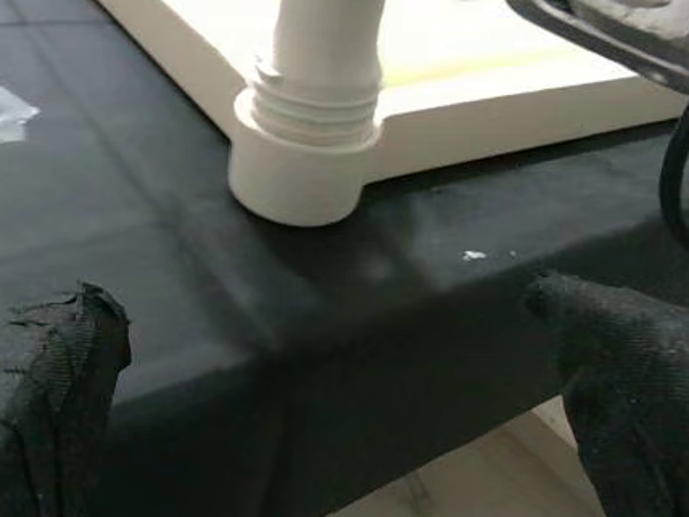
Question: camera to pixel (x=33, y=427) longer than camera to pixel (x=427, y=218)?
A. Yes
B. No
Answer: B.

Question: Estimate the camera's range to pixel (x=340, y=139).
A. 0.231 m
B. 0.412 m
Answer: A.

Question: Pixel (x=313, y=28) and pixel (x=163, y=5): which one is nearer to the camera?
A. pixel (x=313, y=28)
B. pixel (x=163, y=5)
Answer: A.

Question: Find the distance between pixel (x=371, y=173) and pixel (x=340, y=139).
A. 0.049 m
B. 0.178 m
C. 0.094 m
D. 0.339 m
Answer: A.

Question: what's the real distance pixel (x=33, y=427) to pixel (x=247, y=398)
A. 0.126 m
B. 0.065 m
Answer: A.

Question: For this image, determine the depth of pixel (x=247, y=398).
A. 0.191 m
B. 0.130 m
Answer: A.

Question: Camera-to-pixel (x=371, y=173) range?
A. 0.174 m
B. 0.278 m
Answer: B.

